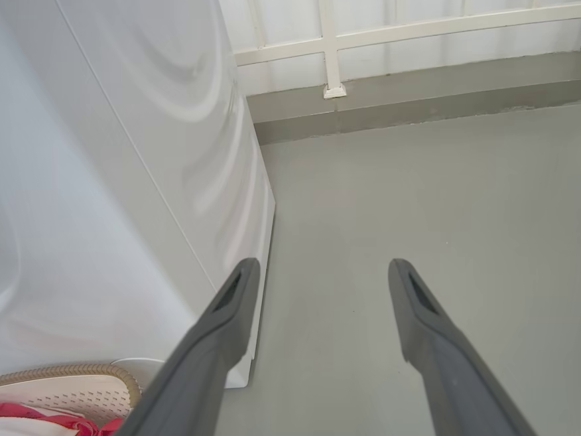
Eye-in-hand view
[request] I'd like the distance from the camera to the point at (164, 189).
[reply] 291mm
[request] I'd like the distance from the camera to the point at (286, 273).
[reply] 598mm
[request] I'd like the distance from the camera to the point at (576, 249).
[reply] 499mm
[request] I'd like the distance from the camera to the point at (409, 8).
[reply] 877mm
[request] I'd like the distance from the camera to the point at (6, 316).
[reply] 338mm
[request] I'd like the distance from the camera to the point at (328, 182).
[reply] 775mm
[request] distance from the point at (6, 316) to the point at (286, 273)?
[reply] 381mm
